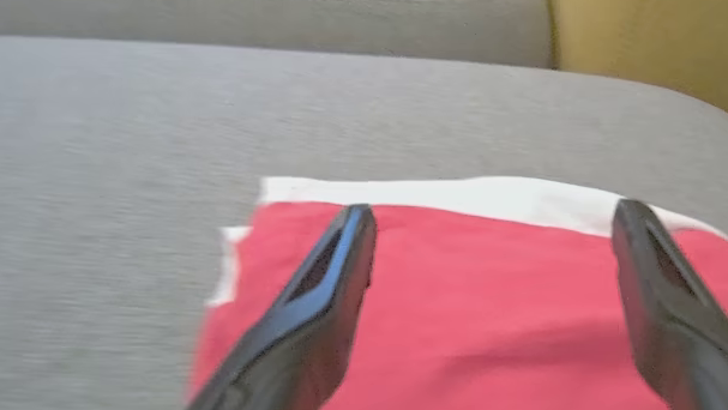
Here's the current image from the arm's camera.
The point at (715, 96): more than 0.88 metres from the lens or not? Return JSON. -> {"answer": false}
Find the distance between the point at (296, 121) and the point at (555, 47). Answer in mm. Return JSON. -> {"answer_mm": 286}
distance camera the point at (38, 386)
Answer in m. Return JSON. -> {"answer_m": 0.188}
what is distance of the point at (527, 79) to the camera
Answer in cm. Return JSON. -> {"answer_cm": 30.7}
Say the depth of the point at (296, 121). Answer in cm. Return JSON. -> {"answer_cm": 27.7}
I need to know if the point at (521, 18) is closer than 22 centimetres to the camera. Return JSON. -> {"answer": false}
